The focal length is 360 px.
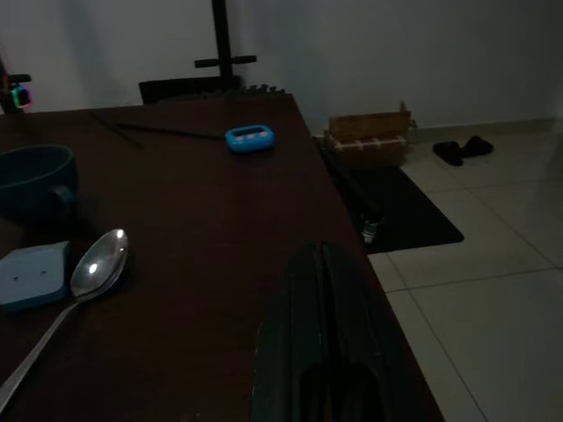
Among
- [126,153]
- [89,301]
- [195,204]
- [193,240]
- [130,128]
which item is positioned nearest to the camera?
[89,301]

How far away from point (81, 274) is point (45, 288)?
2.7 centimetres

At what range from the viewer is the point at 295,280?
0.081 m

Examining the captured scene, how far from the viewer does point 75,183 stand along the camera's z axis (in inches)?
14.34

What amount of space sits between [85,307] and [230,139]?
29.3 centimetres

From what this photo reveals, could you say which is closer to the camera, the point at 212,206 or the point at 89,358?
the point at 89,358

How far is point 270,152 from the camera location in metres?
0.504

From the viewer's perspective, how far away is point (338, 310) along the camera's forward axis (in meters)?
0.074

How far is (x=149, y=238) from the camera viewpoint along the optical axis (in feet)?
1.147

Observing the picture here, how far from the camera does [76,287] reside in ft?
0.936

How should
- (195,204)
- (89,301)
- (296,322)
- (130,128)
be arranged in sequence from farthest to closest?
1. (130,128)
2. (195,204)
3. (89,301)
4. (296,322)

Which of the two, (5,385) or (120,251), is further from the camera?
(120,251)

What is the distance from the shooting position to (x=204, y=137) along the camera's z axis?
1.829 ft

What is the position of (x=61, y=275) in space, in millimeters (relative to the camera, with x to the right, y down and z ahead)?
(-183, 57, 291)

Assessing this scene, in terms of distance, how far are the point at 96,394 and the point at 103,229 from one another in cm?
18.5

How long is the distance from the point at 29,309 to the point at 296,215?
0.807ft

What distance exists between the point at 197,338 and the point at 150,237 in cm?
13.6

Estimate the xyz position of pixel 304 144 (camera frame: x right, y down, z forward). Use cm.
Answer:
(3.3, -9.2, 52.1)

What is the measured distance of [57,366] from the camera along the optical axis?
9.38 inches

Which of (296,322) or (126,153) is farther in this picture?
(126,153)

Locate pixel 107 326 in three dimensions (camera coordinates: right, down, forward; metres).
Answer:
(-0.131, 0.090, 0.264)

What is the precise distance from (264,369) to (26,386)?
9.58 inches

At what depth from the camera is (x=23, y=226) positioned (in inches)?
14.70
